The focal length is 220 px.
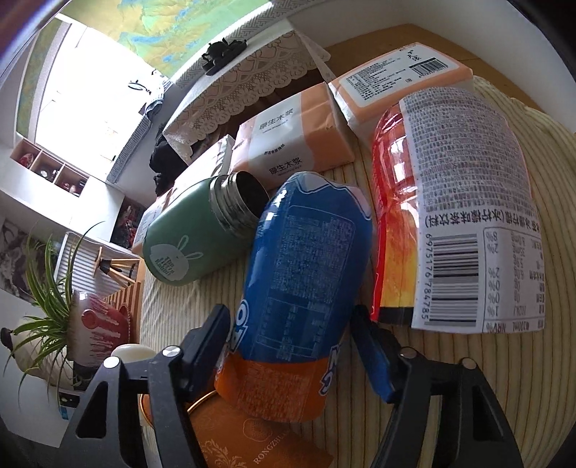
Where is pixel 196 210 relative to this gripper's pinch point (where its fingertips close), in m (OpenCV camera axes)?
(-0.071, -0.066, 0.024)

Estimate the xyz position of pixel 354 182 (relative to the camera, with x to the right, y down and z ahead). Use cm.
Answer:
(5.2, -5.4, 16.8)

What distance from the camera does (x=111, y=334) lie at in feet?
0.988

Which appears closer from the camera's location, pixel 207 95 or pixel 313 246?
pixel 313 246

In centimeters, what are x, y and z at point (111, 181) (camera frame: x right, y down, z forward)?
(-193.3, -73.7, 174.6)

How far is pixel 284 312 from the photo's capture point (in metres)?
0.092

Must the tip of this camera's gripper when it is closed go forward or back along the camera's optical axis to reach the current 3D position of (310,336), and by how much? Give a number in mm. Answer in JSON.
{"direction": "back", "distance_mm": 38}

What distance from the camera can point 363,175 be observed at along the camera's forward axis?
0.539 feet

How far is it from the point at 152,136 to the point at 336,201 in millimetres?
1960

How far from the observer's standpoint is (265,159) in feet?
0.577

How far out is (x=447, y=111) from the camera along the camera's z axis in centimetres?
5.6

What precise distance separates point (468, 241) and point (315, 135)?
5.51 inches

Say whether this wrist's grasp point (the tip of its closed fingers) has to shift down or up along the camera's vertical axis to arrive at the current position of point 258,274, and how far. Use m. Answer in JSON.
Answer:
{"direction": "up", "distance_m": 0.025}

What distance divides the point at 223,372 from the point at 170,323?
0.192 metres

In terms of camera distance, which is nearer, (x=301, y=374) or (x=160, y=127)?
(x=301, y=374)

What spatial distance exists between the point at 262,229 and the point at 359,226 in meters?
0.046

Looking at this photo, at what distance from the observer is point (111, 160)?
1.782 m

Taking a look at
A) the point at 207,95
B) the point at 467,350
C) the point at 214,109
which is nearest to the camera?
the point at 467,350

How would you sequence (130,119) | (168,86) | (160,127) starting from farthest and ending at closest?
(130,119) → (160,127) → (168,86)

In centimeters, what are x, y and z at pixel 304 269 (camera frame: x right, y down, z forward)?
(0.6, 0.8, 9.5)

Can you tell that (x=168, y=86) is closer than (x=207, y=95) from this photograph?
No

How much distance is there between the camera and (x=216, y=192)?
0.151m

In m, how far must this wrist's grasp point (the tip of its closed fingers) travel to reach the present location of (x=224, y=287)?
0.100

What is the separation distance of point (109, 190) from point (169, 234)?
2.572 metres

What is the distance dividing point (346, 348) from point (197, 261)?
0.433 feet

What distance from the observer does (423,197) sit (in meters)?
0.061

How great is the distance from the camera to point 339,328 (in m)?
0.098
